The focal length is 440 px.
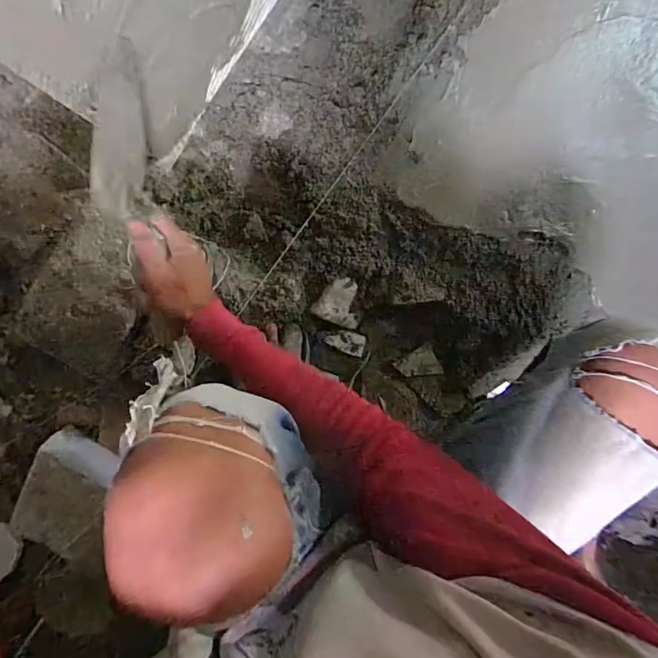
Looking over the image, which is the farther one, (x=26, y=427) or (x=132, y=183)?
(x=26, y=427)

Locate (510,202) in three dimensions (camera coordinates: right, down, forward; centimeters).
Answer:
(25.4, -17.7, 59.4)

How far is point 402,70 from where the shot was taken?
55.0 centimetres

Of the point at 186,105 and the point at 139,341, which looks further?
the point at 139,341

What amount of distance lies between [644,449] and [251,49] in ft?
2.03

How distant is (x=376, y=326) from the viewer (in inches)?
26.36

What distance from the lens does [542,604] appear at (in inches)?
9.59

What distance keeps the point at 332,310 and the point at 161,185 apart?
29.1 cm

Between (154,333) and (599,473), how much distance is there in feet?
1.70

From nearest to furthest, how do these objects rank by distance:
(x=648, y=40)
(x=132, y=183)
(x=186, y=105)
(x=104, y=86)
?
1. (x=104, y=86)
2. (x=132, y=183)
3. (x=186, y=105)
4. (x=648, y=40)

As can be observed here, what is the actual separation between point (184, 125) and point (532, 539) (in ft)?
1.85

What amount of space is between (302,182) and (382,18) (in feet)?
0.77

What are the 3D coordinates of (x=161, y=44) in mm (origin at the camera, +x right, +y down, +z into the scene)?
(-169, -286, 428)

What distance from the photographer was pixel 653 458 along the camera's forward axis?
0.35 metres

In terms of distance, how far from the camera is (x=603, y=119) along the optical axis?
2.049 feet

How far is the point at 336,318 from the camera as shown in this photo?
644mm

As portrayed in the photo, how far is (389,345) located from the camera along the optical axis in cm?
68.6

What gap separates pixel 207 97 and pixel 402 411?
544 mm

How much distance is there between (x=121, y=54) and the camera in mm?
389

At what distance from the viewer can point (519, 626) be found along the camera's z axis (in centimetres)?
23.5

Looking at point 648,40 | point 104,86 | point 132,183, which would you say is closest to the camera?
point 104,86

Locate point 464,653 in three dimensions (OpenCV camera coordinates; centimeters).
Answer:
(7.0, 16.5, 23.3)
